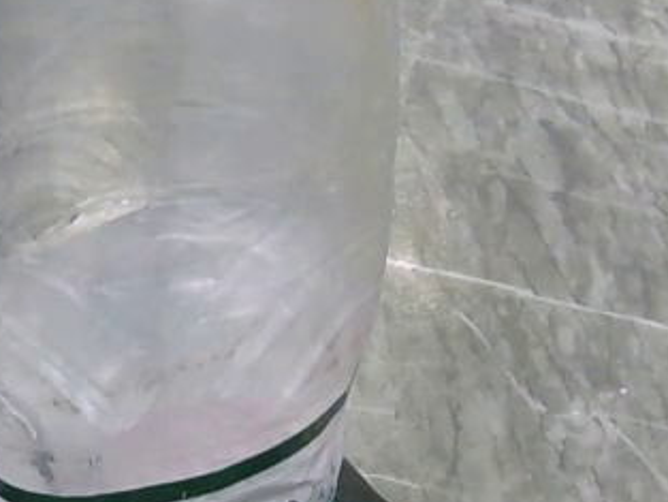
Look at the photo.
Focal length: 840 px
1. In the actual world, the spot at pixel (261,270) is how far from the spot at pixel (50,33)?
Straight line: 2.8 cm.
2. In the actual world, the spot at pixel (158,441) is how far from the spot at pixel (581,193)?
Straight line: 26.7 cm.
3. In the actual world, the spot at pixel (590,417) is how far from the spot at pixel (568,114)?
Straight line: 11.0 cm.
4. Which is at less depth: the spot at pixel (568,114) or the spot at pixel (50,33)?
The closer one is the spot at pixel (50,33).
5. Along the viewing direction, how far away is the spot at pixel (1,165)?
Approximately 7.2 cm.
